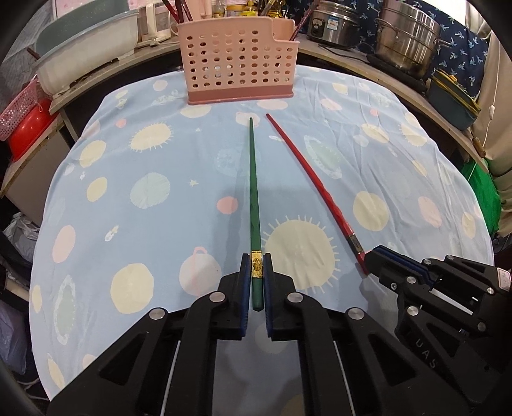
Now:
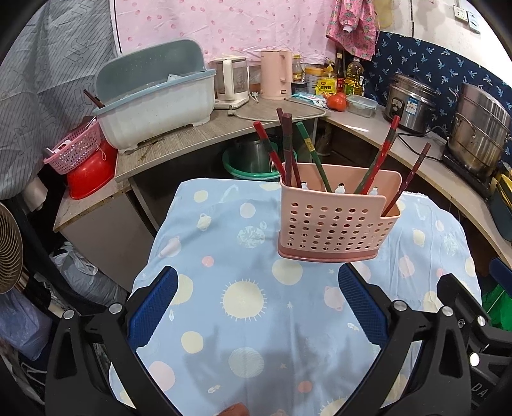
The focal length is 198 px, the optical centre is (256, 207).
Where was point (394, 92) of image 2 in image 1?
[315, 14]
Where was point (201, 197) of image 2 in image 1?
[121, 94]
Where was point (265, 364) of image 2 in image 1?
[171, 185]
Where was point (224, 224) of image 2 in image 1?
[139, 99]
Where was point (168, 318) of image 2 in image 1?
[79, 178]
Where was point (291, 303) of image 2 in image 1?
[199, 128]
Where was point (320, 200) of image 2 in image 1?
[210, 27]
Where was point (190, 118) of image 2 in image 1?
[116, 52]
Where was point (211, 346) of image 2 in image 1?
[114, 184]
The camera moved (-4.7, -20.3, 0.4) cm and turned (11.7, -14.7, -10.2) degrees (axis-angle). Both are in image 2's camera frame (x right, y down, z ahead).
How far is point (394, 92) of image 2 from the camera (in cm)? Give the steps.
Match in image 1: (315, 14)
Lens distortion: too large to triangulate
Depth by eye ≈ 61.8 cm
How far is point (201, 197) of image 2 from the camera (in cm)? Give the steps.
Match in image 1: (121, 94)
Lens distortion: too large to triangulate
Depth by eye ≈ 42.4 cm
